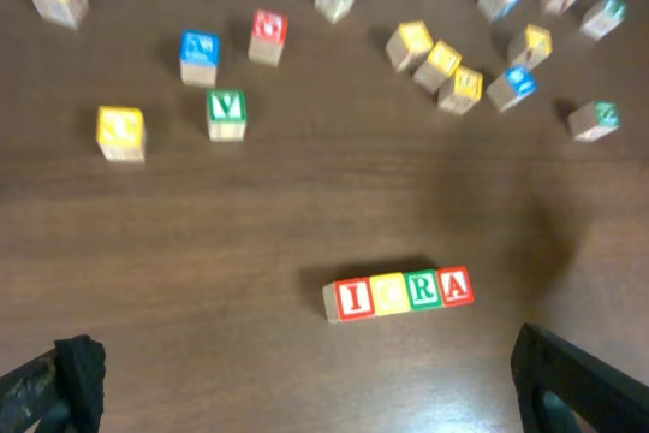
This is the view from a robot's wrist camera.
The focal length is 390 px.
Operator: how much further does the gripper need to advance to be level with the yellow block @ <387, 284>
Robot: 18.6 cm
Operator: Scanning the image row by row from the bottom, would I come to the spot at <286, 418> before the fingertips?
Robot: yes
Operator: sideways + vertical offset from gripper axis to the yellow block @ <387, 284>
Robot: right by 7.3 cm, down by 11.3 cm
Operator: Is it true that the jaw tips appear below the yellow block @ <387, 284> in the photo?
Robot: yes
